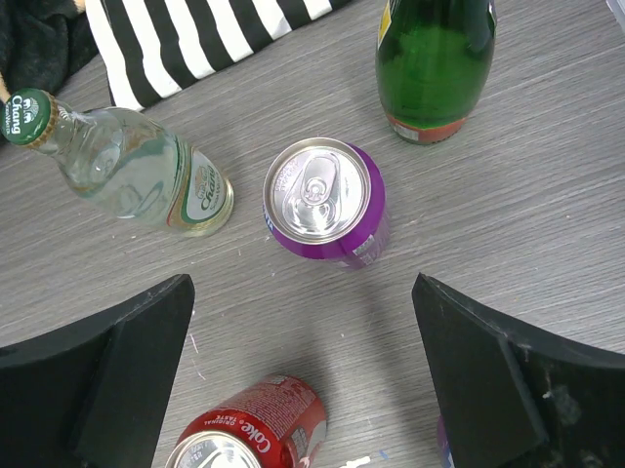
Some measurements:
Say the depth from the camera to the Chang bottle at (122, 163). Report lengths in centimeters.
20.3
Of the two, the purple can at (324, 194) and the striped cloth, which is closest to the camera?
purple can
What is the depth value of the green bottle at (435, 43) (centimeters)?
18.7
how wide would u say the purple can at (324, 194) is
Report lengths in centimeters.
6.3
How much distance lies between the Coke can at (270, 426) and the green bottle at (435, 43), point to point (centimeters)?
20.7
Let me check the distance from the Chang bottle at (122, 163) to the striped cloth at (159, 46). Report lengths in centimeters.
20.4
